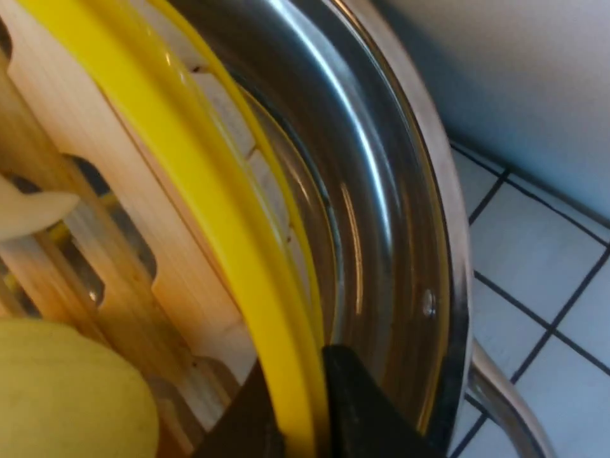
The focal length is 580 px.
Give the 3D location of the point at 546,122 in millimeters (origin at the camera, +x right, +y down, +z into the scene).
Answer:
(75, -33, 184)

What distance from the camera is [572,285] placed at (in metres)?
0.215

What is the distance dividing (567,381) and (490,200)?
0.233 feet

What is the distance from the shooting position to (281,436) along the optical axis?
8.3cm

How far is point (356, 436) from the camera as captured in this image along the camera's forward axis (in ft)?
0.268

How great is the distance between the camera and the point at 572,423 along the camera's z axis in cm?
20.8

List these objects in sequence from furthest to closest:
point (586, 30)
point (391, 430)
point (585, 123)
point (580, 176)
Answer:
1. point (580, 176)
2. point (585, 123)
3. point (586, 30)
4. point (391, 430)

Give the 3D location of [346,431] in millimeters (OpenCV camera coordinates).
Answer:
(6, 30, 84)

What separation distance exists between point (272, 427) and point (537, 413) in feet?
0.514

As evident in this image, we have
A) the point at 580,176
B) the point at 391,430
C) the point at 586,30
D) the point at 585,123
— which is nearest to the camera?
the point at 391,430

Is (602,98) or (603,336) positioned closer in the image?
(602,98)

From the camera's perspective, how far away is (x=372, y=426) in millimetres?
84

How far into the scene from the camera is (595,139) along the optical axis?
17.8cm

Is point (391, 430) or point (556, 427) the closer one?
point (391, 430)

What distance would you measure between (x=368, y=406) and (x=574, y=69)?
111 mm

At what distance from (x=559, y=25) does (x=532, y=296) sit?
10.6 cm

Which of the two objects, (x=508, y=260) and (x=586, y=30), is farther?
(x=508, y=260)

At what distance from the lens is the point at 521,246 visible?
220 mm

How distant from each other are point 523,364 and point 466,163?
78 millimetres

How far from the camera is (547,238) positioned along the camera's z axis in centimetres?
21.9

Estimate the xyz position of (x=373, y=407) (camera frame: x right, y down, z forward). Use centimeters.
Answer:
(1.1, 2.8, 8.9)

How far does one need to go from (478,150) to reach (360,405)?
0.535 ft

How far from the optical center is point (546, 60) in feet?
0.514
